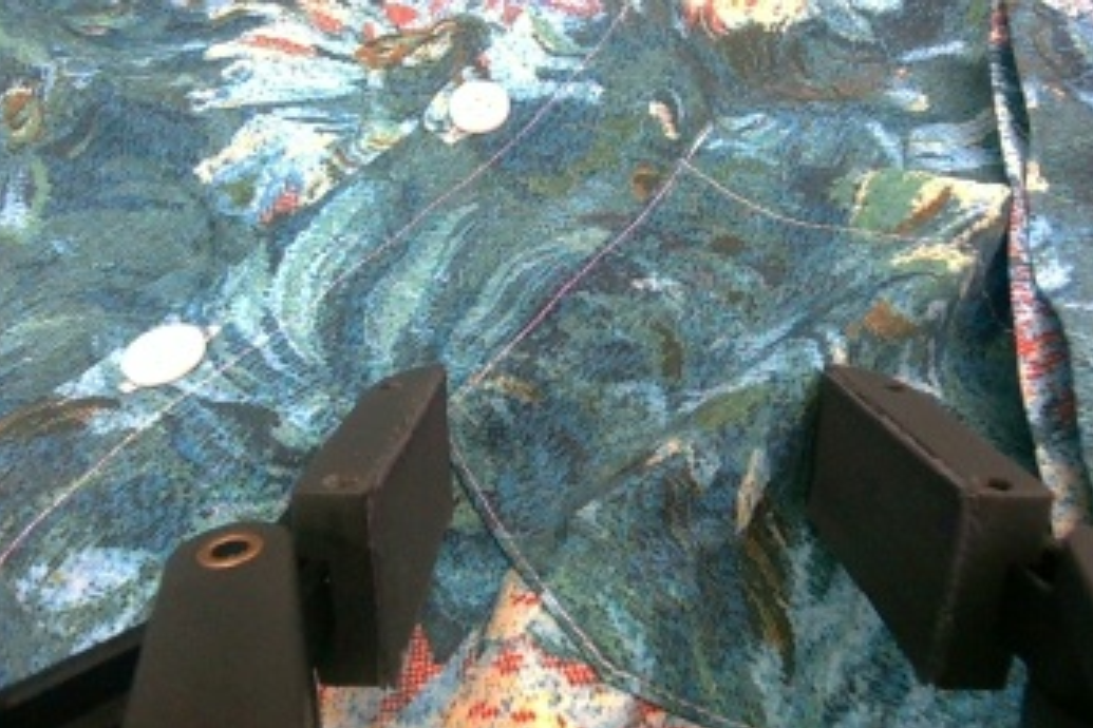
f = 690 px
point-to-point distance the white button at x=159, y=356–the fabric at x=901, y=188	12.7 cm
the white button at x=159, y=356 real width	1.4 cm
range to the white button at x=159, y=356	11.2 cm
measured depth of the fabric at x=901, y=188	11.8 cm
